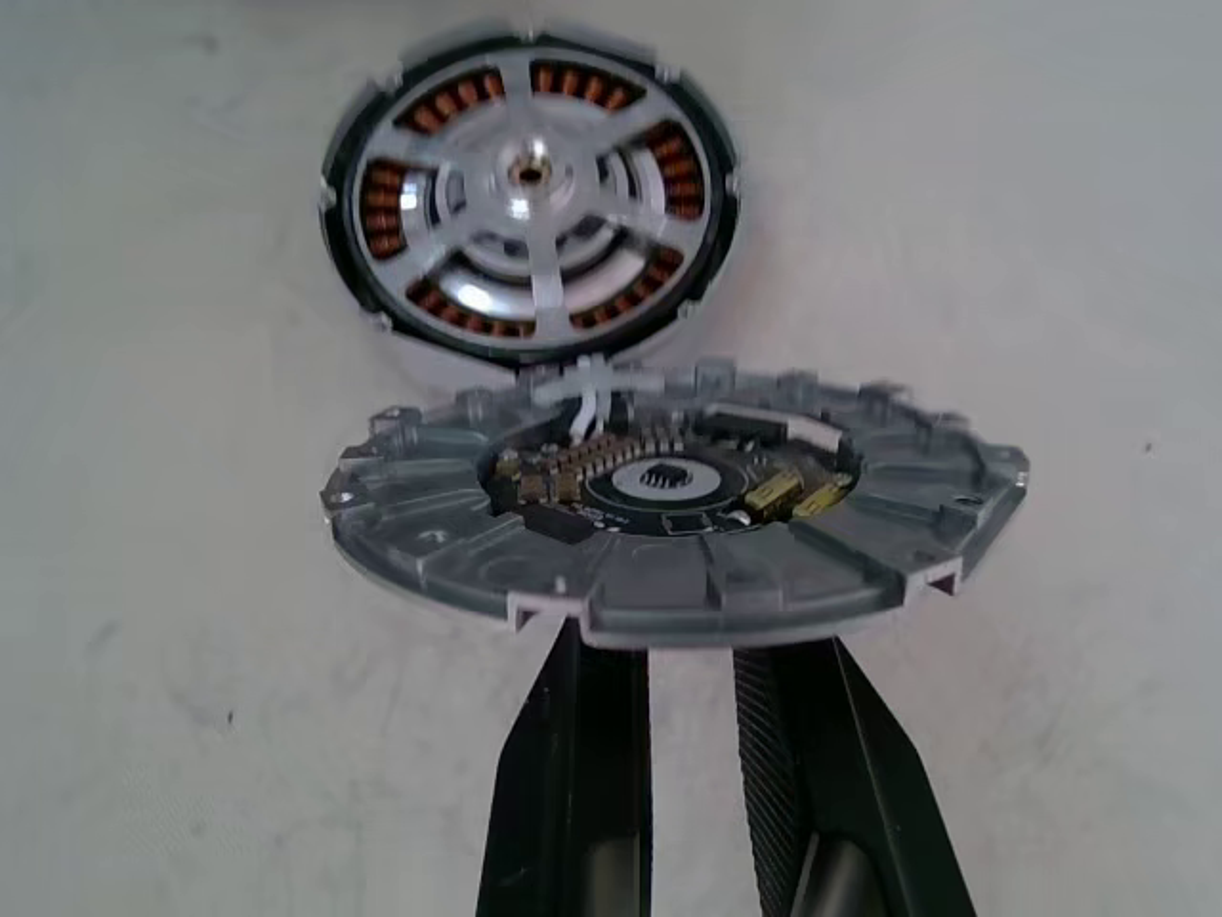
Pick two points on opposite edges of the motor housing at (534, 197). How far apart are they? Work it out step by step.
Real size: about 9.2 cm
Endpoints: (322, 187), (736, 208)
Size in the image = sqrt((736 - 322)^2 + (208 - 187)^2) = 415 px
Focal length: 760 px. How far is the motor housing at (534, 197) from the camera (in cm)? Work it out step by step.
Distance = focal length * real size / size in the image = 760 * 9.2 / 415 = 16.8 cm
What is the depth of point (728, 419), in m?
0.121
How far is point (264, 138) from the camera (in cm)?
20.5
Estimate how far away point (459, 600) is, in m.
0.072
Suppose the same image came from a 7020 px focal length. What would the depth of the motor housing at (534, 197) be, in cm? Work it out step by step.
Distance = focal length * real size / size in the image = 7020 * 9.2 / 415 = 155.6 cm
